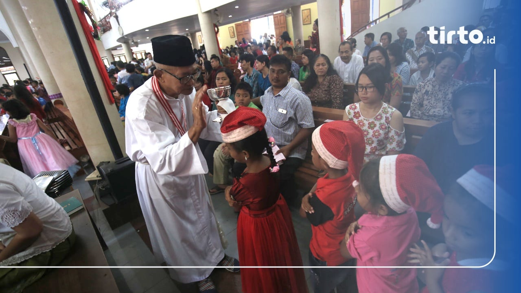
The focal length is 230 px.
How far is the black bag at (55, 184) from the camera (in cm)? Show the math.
Opposite edges: (43, 190), (67, 170)
True span: about 25.8 cm
Apparent span = sqrt((67 - 43)^2 + (190 - 170)^2) = 31 px
Distance from the camera = focal length * true span / apparent span = 230 * 25.8 / 31 = 191.4 cm
